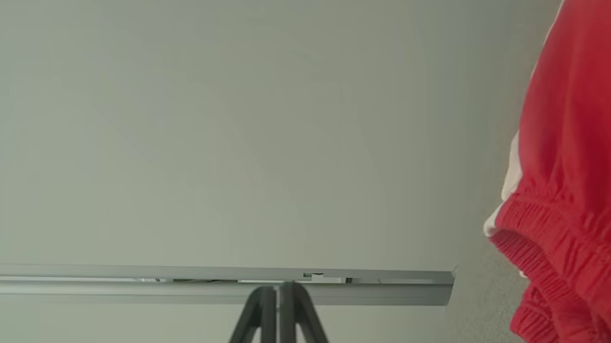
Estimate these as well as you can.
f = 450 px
[INFO] pixel x=18, y=176 depth (from camera): 681mm
[INFO] pixel x=420, y=4 distance from viewpoint: 633mm
[INFO] line length pixel x=18, y=176 to pixel x=420, y=4: 626mm
